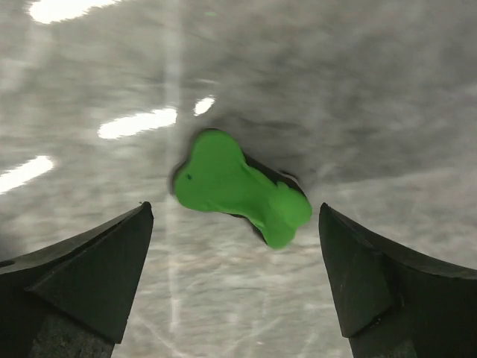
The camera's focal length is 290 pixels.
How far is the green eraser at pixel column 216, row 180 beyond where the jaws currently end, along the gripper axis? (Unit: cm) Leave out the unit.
0.9
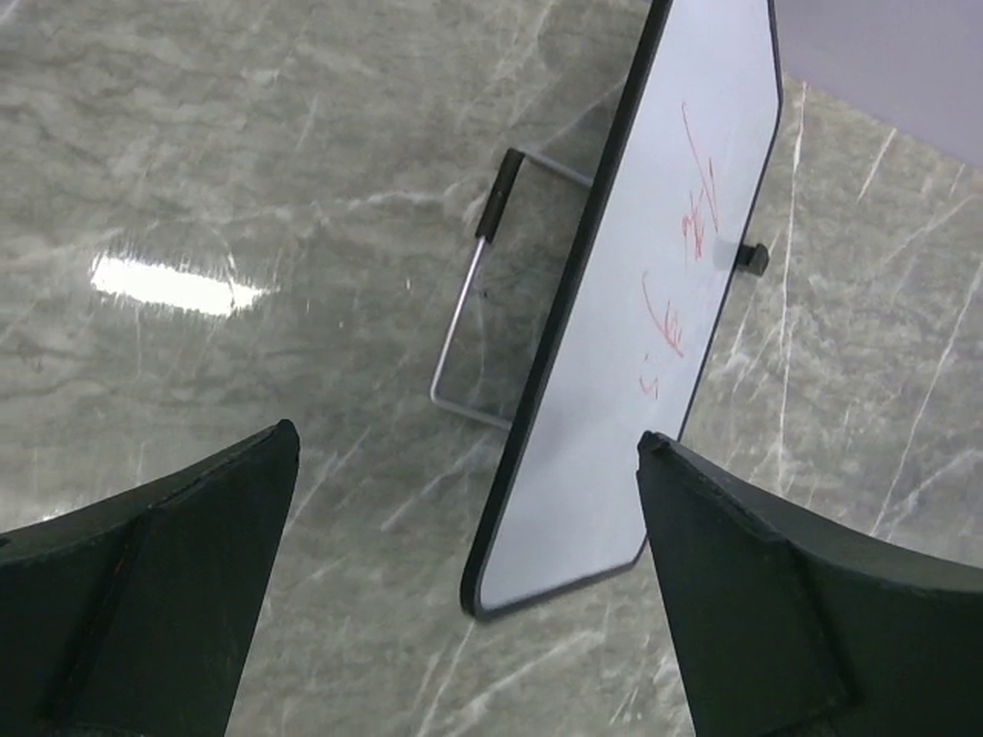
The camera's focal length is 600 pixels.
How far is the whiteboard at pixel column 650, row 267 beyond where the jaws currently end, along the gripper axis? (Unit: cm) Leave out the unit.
10.7
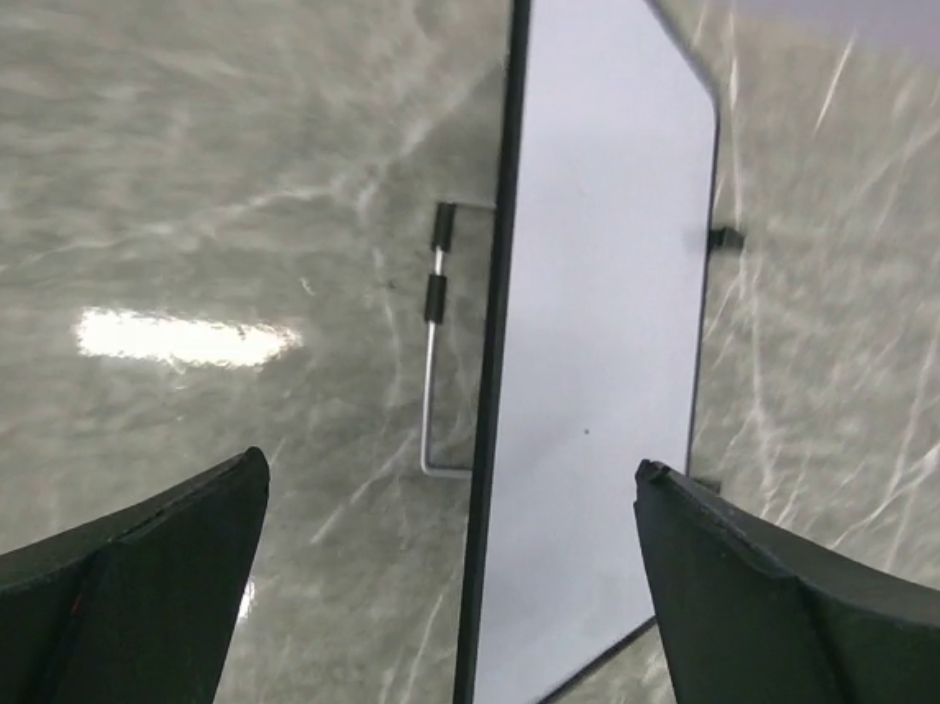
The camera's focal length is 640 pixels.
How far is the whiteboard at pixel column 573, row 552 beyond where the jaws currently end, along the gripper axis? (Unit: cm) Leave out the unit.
3.6
